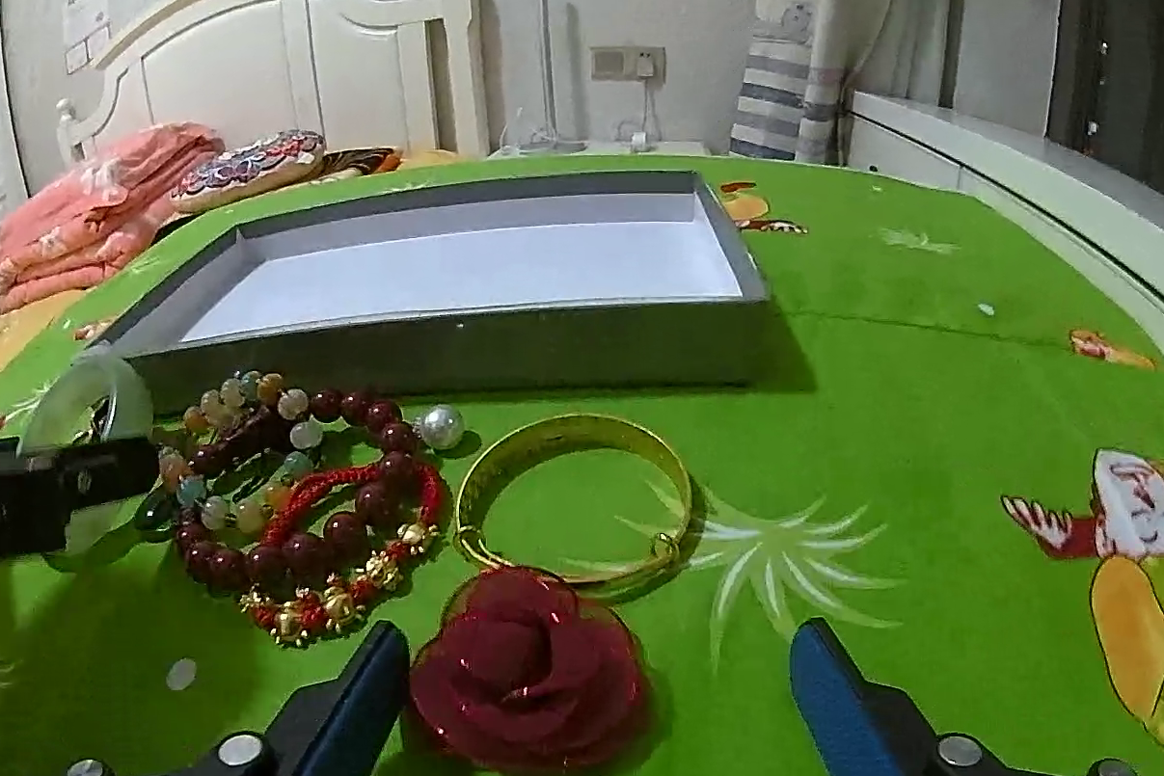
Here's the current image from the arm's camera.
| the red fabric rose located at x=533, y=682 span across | 4.1 centimetres. |
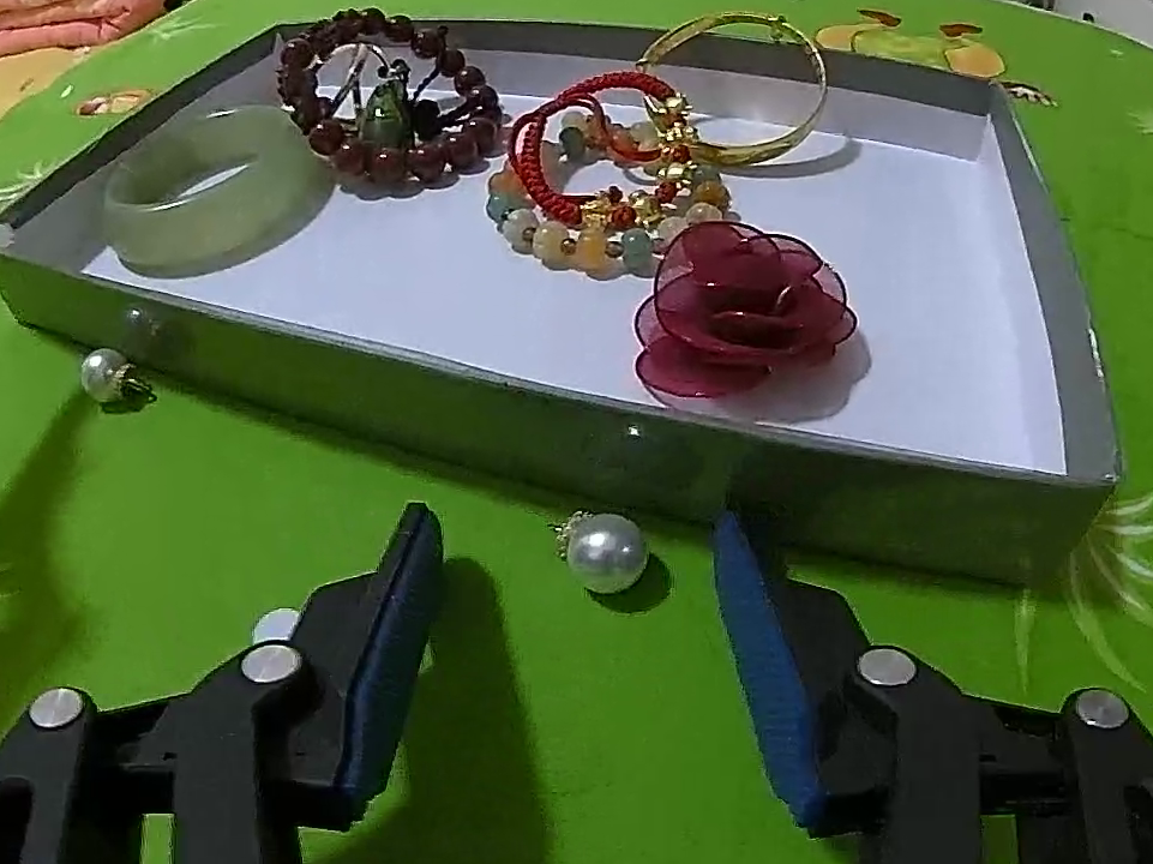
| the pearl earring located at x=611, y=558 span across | 1.5 centimetres. |
